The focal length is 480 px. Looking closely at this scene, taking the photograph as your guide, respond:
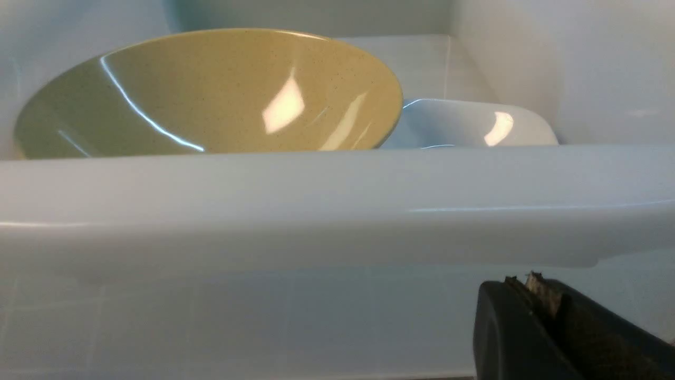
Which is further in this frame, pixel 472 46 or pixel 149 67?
pixel 472 46

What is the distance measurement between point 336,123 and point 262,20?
312 mm

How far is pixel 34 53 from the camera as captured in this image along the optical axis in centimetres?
28.4

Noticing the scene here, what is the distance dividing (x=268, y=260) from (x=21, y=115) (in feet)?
0.66

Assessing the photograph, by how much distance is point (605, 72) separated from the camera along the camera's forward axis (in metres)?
0.32

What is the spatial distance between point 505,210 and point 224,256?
8.3cm

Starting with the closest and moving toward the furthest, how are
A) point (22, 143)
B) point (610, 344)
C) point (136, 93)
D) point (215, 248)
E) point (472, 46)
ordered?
point (610, 344)
point (215, 248)
point (22, 143)
point (136, 93)
point (472, 46)

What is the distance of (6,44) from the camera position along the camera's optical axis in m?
0.26

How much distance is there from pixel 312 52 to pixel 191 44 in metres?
0.09

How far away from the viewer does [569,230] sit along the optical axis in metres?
0.14

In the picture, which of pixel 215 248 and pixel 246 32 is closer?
pixel 215 248

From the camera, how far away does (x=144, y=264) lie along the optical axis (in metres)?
0.14

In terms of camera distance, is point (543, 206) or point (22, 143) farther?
point (22, 143)

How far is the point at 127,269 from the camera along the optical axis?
14.0 centimetres

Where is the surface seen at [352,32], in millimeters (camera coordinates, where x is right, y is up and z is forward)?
(16, 206, 602)

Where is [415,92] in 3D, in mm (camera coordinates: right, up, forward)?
(79, 108, 495)

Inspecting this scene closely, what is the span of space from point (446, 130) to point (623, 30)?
0.432ft

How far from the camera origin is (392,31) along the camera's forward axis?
0.60 metres

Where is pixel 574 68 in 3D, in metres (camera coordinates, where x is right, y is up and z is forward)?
(0.172, 0.093, 0.352)

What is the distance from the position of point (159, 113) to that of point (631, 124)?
1.013ft

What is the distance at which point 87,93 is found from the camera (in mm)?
301

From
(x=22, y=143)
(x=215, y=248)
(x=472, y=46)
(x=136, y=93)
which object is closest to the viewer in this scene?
(x=215, y=248)

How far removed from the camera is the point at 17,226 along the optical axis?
0.429ft
